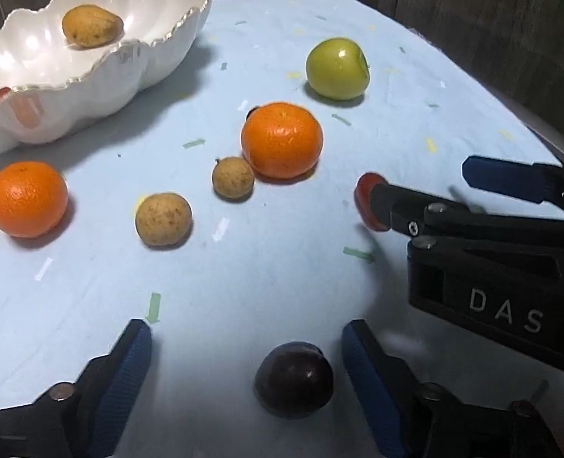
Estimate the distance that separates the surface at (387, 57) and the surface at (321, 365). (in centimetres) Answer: Approx. 30.5 cm
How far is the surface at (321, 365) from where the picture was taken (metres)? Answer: Approx. 0.108 m
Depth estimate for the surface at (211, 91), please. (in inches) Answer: Approx. 9.6 in
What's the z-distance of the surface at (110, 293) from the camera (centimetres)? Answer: Approx. 13.9 cm
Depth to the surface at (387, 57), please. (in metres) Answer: Approx. 0.301 m
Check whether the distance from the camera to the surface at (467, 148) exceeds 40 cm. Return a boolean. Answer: False
